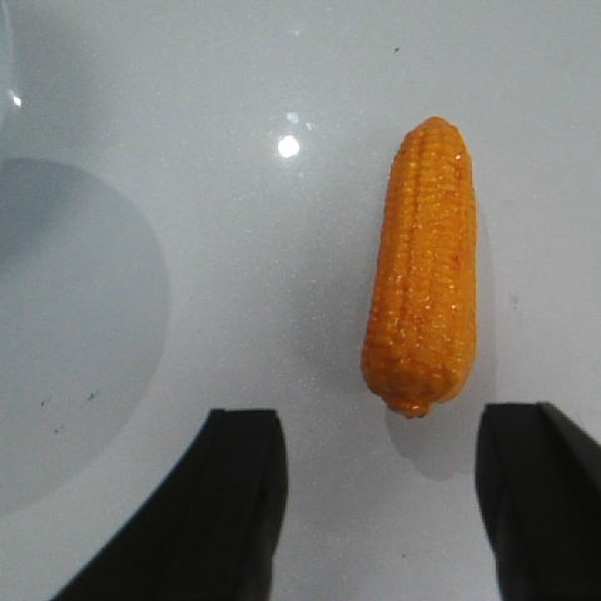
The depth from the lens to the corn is 23.4 centimeters.
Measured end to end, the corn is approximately 13.2 centimeters.
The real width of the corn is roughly 4.0 centimeters.
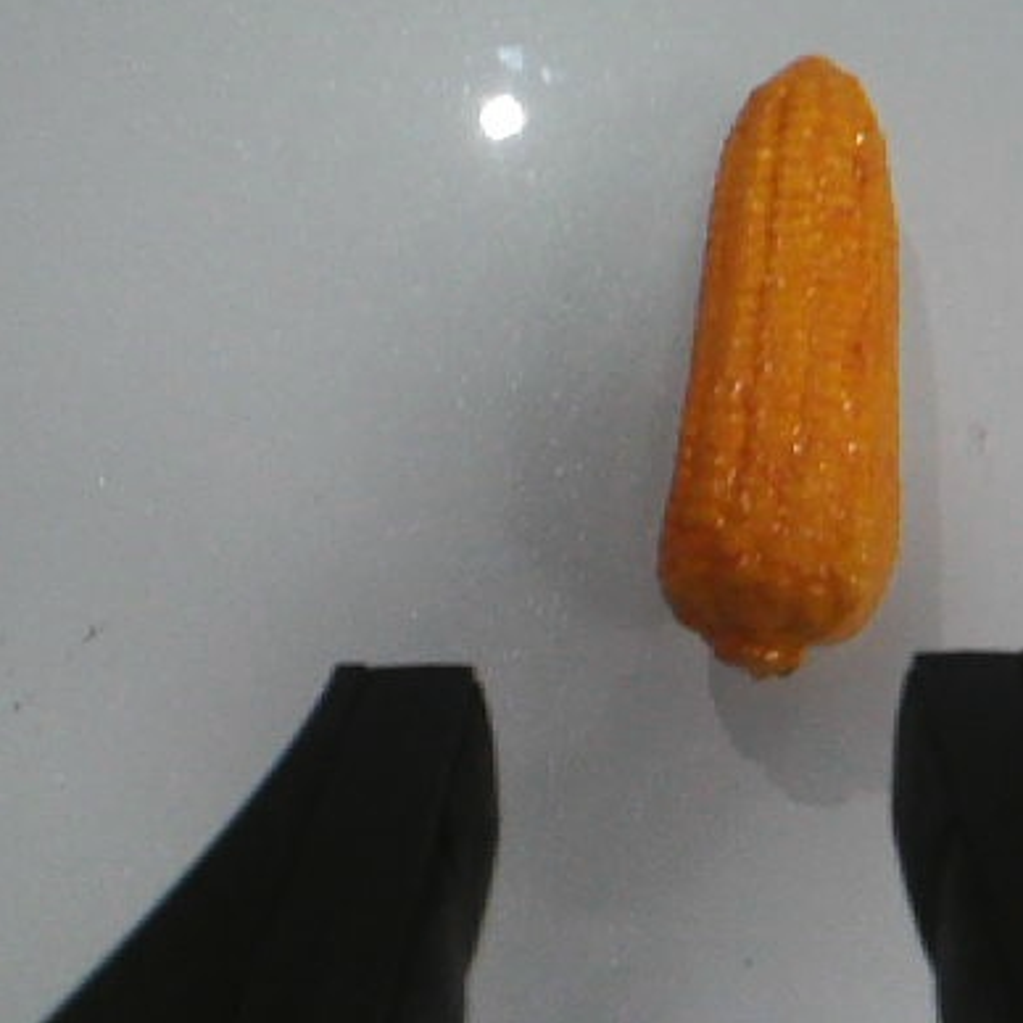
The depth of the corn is 23.5 centimeters.
